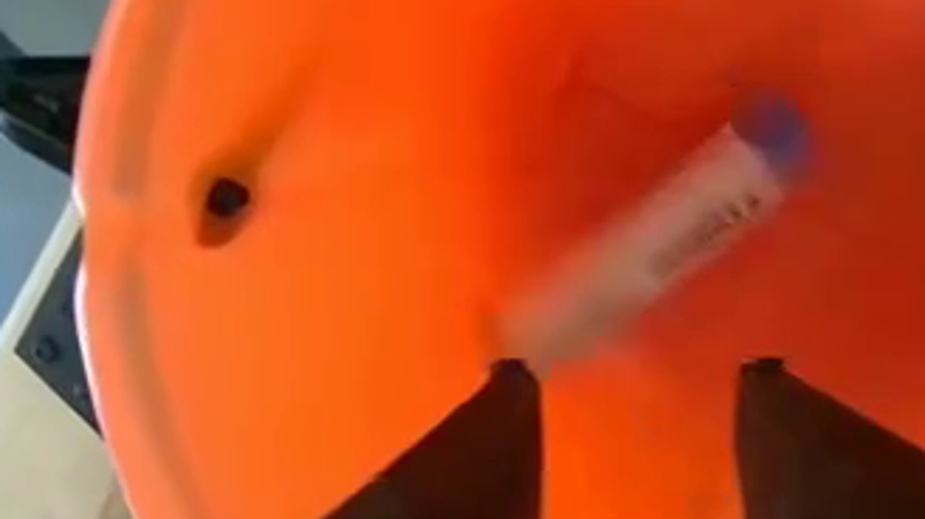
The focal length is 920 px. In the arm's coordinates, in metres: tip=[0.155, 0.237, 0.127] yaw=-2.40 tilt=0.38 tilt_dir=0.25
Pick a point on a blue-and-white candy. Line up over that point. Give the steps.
Blue-and-white candy: pixel (655, 235)
Where the gripper would land: (773, 234)
Offset right in the image ≈ -0.026 m
Offset up in the image ≈ 0.001 m
Image right, in the arm's axes = (cos(yaw), sin(yaw)) = (cos(-2.40), sin(-2.40)) = (-0.737, -0.675)
Image up, in the arm's axes = (-sin(yaw), cos(yaw)) = (0.675, -0.737)
Move = offset right × image right + offset up × image up = -0.026 × (-0.737, -0.675) + 0.001 × (0.675, -0.737) = (0.020, 0.017) m
New position = tip + move = (0.155, 0.237) + (0.020, 0.017) = (0.175, 0.254) m
Length of the move = √(0.020² + 0.017²) = 0.026 m
Lined up before moving (within 0.02 m)? 0.026 ≥ 0.02, so no
